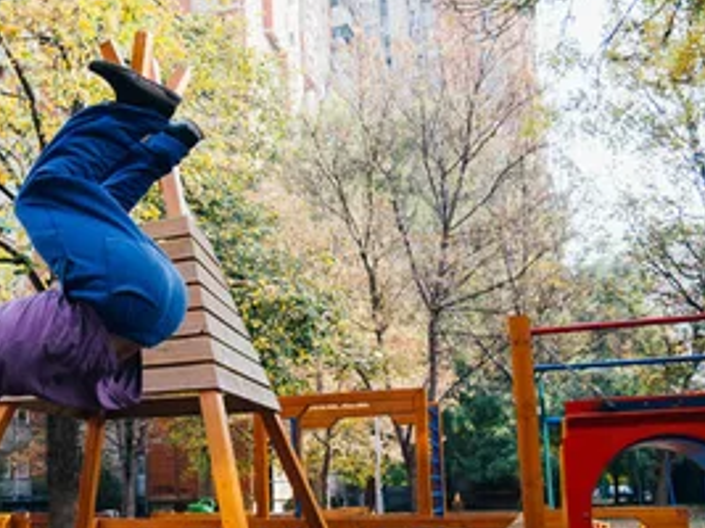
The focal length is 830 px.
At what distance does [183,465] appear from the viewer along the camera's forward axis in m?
29.9

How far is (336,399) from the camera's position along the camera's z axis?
967cm

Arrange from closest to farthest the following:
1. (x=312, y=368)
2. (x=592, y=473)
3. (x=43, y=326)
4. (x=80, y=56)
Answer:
(x=43, y=326) < (x=592, y=473) < (x=80, y=56) < (x=312, y=368)

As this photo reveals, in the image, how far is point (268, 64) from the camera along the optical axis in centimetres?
1592

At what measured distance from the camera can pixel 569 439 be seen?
5.48 metres

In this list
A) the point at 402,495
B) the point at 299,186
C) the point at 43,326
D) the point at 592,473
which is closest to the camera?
the point at 43,326

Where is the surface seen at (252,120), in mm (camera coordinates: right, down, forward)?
(-1843, -2563, 15029)

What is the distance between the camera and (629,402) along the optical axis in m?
5.61

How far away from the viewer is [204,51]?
45.4 ft

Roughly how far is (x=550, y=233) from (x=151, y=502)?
19.1 metres

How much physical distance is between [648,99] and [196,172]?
8628 millimetres

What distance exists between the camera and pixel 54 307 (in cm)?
274

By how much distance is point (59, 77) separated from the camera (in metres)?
10.1

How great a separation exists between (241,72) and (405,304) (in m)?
6.45

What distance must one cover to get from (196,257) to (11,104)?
6524 millimetres

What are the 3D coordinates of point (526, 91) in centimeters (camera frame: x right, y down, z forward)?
(300, -306, 1615)

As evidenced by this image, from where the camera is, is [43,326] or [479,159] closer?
[43,326]

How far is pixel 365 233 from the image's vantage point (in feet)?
57.3

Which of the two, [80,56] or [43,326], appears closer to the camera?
[43,326]

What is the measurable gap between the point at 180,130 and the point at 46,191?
557 millimetres

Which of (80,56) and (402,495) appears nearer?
(80,56)

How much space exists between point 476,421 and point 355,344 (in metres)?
14.6

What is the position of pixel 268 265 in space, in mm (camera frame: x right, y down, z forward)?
(-1568, 32, 15105)
